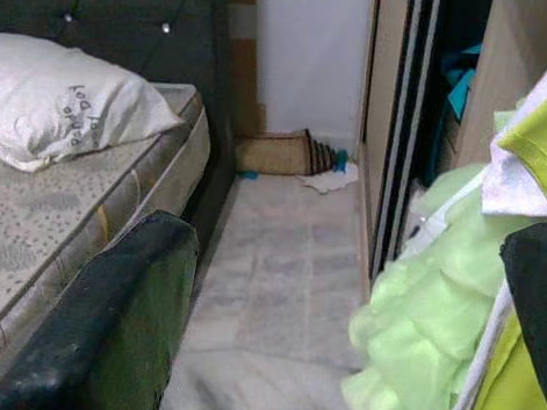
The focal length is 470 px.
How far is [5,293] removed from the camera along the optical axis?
0.662 m

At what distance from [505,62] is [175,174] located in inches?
29.15

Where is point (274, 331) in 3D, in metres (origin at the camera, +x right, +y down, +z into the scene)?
(0.004, 0.300, 1.120)

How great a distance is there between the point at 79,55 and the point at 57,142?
27.0 centimetres

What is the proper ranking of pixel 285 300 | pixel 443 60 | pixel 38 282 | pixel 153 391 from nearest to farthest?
pixel 153 391 < pixel 38 282 < pixel 443 60 < pixel 285 300

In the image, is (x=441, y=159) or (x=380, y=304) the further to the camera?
(x=441, y=159)

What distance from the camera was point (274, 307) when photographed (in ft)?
3.897

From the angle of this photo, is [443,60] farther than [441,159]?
No

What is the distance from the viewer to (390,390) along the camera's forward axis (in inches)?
22.99

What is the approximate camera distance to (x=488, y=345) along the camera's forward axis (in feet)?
1.464

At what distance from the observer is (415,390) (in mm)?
547

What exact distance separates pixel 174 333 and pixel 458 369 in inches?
19.77

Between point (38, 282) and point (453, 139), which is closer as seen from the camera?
point (38, 282)

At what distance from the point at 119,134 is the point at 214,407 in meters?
0.605

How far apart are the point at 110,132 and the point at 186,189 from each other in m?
0.247

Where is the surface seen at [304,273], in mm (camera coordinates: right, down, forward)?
(88, 188, 1294)

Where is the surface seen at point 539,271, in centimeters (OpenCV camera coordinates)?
(5.0, 1.2, 8.5)

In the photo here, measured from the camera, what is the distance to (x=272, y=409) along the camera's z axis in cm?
94.8

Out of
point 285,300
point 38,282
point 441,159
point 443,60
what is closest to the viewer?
point 38,282

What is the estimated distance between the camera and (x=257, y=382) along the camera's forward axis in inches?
39.42

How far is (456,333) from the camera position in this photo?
50.8cm

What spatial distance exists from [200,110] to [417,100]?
0.658m

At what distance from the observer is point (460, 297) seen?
510mm
